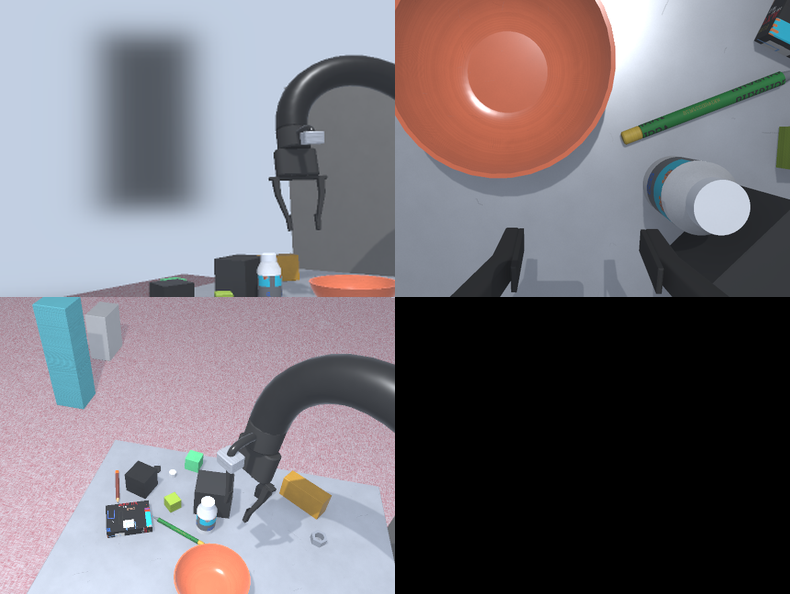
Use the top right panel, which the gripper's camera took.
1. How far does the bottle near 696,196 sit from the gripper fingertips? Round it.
About 8 centimeters
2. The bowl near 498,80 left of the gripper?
Yep
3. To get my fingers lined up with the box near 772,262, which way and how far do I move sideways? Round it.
Right 11 centimeters
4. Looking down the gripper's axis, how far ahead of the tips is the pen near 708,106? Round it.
About 14 centimeters
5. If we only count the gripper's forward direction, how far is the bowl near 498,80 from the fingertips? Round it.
About 15 centimeters
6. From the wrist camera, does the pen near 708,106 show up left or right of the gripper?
Right
